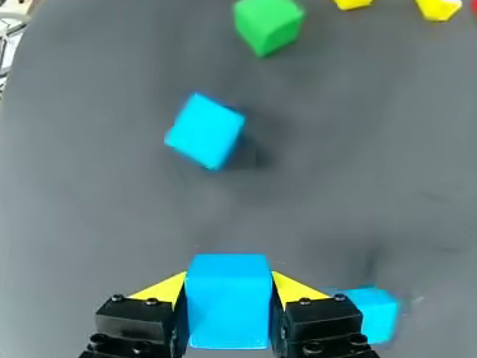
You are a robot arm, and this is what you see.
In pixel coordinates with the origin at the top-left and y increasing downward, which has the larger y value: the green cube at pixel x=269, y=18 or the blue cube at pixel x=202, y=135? the blue cube
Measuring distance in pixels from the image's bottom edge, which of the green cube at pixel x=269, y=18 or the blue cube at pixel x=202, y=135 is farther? the green cube
